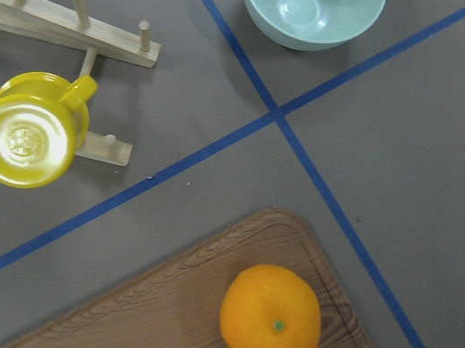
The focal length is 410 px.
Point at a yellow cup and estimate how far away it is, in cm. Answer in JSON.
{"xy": [29, 134], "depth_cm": 27.2}
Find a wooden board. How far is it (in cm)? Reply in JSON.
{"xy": [161, 314], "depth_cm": 33.7}
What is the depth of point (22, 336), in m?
0.34
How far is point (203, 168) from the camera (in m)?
0.38
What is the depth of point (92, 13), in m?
0.41
